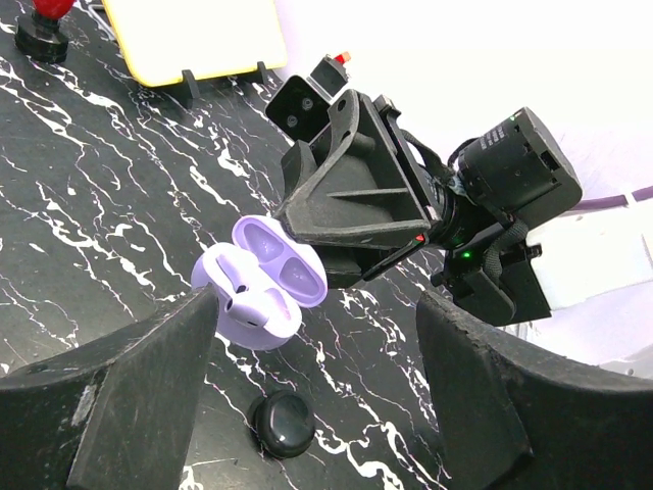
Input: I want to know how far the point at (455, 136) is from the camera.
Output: About 601 mm
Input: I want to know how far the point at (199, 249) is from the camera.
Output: About 362 mm
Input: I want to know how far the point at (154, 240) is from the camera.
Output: About 339 mm
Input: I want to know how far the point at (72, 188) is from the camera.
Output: About 320 mm
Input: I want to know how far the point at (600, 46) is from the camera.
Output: About 483 mm
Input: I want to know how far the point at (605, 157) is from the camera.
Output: About 529 mm
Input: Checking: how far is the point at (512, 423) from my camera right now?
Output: About 74 mm
